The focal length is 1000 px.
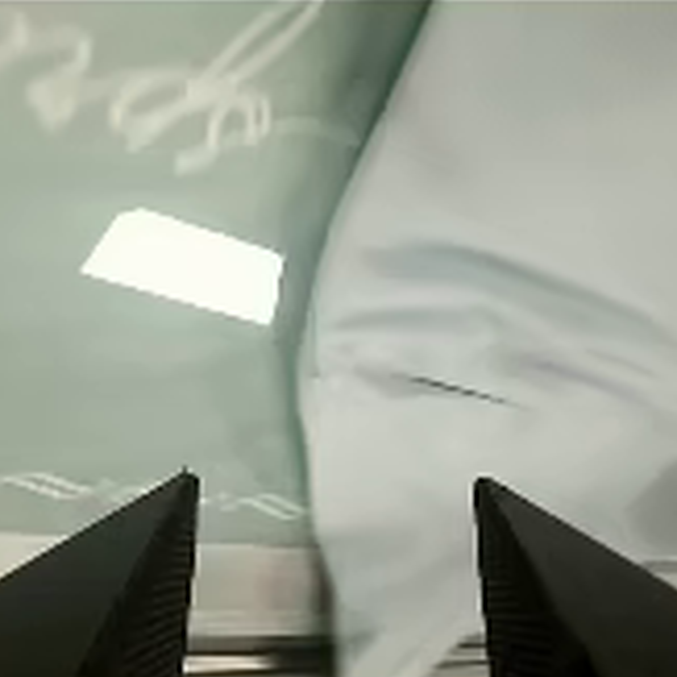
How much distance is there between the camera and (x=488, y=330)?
0.29 m

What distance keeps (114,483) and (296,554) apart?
0.08m

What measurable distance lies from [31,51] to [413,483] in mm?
192

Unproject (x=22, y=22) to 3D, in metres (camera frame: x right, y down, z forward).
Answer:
(-0.057, -0.057, 0.184)

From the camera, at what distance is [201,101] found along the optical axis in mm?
207

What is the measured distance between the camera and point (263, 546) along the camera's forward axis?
1.056 feet

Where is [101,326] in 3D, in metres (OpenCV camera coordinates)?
(-0.056, -0.003, 0.236)

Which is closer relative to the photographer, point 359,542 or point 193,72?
point 193,72

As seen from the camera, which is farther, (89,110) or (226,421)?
(226,421)

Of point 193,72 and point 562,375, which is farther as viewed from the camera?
point 562,375

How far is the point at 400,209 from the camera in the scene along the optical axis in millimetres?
244

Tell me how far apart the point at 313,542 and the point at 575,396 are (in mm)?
100

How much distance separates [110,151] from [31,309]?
4.3 centimetres

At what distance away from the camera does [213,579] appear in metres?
0.32

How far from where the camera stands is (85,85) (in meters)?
0.20

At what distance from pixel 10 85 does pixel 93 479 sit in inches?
4.66

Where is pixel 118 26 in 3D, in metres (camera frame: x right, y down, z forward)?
(-0.042, -0.059, 0.190)

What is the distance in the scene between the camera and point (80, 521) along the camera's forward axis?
28.1 cm

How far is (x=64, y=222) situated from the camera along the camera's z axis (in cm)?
21.4

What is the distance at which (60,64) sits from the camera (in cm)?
19.1

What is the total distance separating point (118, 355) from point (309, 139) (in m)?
0.07
